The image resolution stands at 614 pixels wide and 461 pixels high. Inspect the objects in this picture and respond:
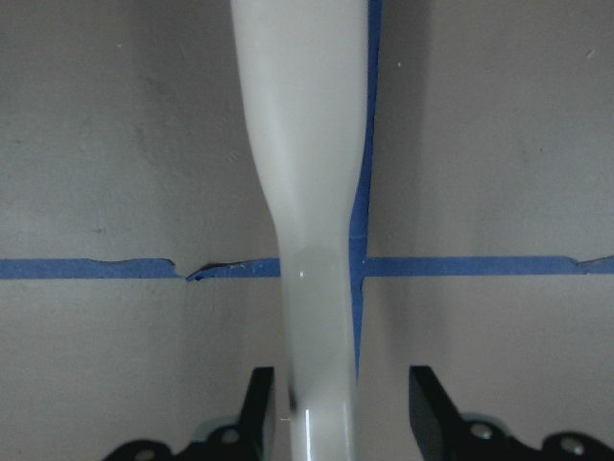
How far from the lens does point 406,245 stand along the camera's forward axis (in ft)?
0.67

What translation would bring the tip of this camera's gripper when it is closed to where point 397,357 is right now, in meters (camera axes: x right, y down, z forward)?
(0.033, 0.007, 0.068)

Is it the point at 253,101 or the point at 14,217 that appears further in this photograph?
the point at 14,217

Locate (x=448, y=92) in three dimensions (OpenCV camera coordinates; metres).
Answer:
(0.056, -0.055, 0.182)

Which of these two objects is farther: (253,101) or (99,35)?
(99,35)

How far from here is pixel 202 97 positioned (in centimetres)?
17.8

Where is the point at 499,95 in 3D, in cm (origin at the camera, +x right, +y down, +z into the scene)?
(7.7, -5.5, 18.4)

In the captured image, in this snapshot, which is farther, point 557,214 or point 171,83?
point 557,214

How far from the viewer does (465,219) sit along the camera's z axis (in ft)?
0.67

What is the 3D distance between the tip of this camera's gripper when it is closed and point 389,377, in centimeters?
8.0

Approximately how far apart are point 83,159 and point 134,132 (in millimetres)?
25

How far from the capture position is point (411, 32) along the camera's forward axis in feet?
0.57

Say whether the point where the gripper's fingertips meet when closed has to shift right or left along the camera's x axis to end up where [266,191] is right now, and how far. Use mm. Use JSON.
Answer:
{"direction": "left", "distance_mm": 26}

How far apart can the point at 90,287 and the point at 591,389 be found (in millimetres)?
266

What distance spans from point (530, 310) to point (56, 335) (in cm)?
23.2

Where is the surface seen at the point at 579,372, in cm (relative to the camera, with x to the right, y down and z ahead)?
(14.4, 7.8, 23.8)

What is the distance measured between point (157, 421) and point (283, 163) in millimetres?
172

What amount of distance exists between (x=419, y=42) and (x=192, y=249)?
130 millimetres

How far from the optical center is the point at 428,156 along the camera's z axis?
0.19 meters

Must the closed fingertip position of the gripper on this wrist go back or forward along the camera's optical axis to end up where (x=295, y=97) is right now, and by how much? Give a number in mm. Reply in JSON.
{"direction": "back", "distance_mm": 31}

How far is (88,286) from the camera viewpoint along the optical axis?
0.20m

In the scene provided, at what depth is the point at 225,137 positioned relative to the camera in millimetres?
184

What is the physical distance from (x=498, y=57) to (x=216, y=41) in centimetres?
11.2

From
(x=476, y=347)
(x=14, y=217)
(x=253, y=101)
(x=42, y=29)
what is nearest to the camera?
(x=253, y=101)

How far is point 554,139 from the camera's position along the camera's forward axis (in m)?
0.19

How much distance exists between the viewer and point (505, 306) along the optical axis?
8.67 inches

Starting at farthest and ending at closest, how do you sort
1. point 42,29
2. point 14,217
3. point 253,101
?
point 14,217 > point 42,29 > point 253,101
